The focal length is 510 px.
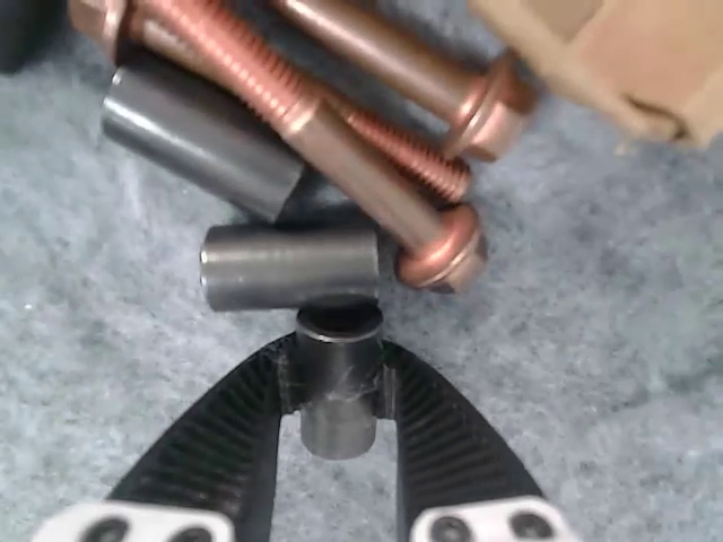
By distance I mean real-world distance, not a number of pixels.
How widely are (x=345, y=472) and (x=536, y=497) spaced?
0.071 m

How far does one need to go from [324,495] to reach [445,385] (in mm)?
60

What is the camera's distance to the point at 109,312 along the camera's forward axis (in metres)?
0.121

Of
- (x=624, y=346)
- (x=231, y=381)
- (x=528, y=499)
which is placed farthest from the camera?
(x=624, y=346)

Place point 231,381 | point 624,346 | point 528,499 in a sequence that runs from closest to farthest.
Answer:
1. point 528,499
2. point 231,381
3. point 624,346

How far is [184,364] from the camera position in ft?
0.416

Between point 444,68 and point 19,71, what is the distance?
0.083 meters

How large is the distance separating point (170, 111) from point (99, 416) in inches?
3.38

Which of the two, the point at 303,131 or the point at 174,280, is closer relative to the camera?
the point at 303,131

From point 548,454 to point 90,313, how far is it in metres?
0.122

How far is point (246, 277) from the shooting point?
0.103m

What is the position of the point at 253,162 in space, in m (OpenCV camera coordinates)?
(-0.022, -0.020, 0.092)

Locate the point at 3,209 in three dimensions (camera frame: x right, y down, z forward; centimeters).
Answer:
(-8.0, -1.4, 11.1)

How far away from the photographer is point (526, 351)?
0.417 ft

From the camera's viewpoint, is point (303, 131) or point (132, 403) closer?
point (303, 131)

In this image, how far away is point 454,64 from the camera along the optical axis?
9.2 cm

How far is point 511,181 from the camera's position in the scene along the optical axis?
0.364ft

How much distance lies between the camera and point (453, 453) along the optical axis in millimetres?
91

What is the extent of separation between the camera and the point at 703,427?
0.441 feet

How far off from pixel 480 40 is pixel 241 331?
8.3cm

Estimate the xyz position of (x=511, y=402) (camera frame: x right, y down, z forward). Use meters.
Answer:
(0.036, 0.034, 0.132)

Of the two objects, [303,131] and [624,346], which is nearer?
[303,131]

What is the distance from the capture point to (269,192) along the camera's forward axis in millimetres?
94
